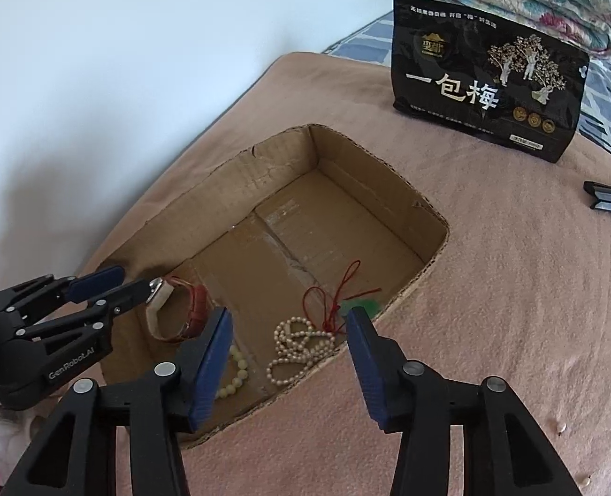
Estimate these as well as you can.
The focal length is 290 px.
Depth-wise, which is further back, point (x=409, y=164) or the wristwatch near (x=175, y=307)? point (x=409, y=164)
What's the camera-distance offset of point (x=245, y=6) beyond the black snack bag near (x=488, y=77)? approximately 10.2 centimetres
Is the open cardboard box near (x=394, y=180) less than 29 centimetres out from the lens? yep
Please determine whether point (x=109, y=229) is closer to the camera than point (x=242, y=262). nope
